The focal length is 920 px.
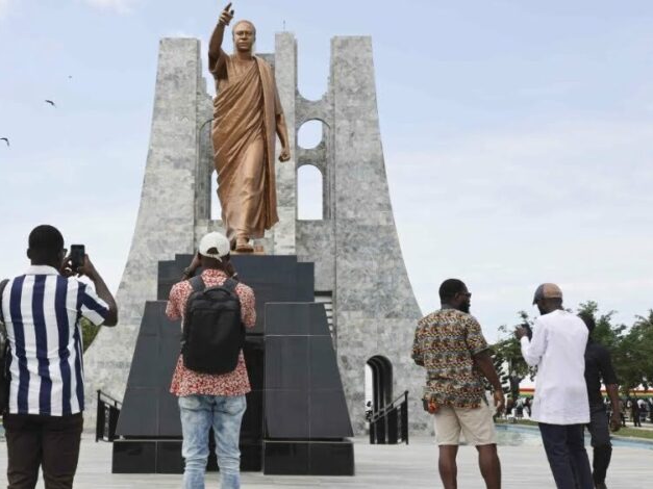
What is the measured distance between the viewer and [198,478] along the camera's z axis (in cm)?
477

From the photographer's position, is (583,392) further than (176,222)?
No

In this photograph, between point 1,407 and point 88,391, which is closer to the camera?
point 1,407

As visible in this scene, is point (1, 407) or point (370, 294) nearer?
point (1, 407)

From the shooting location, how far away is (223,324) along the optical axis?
4.73 m

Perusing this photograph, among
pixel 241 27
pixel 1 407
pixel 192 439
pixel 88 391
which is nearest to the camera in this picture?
pixel 1 407

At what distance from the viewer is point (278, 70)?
3050cm

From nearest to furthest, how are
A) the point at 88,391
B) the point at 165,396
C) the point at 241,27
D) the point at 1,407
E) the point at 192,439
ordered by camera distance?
the point at 1,407
the point at 192,439
the point at 165,396
the point at 241,27
the point at 88,391

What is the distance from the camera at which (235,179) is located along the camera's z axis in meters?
10.1

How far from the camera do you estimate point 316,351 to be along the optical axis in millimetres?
8821

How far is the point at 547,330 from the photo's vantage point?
228 inches

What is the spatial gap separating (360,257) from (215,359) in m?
25.3

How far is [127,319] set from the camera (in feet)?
96.3

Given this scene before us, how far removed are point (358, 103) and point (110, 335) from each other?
11049 mm

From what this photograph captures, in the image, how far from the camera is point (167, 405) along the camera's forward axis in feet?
28.0

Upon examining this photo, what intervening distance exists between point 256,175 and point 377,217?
2025 centimetres

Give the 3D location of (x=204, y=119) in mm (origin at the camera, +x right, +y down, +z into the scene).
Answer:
(-4049, -4170, 30626)

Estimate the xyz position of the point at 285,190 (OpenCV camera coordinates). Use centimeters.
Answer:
(-131, -173, 2977)

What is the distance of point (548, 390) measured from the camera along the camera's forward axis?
18.9 ft

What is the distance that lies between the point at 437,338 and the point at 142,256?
24.7m

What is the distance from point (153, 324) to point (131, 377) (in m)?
0.54

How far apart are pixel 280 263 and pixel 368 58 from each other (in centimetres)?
2253

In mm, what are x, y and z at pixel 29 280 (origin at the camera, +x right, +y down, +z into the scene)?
(-1333, 161, 4120)
